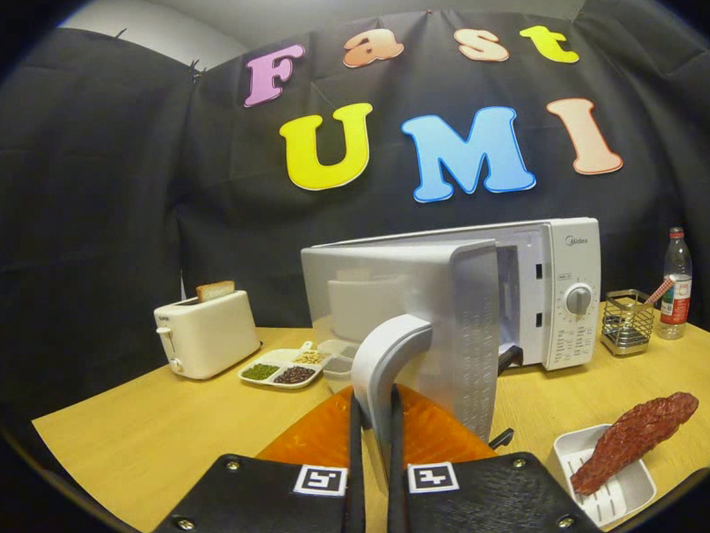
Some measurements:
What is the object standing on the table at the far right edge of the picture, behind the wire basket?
A plastic bottle with a red cap
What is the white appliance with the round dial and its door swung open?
A microwave
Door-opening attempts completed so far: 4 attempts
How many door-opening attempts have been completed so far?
4 attempts have been completed so far.
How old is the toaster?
I can't tell the toaster's age from the photo.
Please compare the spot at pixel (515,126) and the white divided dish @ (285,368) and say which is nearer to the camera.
white divided dish @ (285,368)
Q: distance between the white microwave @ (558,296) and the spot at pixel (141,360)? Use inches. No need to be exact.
42
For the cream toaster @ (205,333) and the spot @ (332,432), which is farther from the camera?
cream toaster
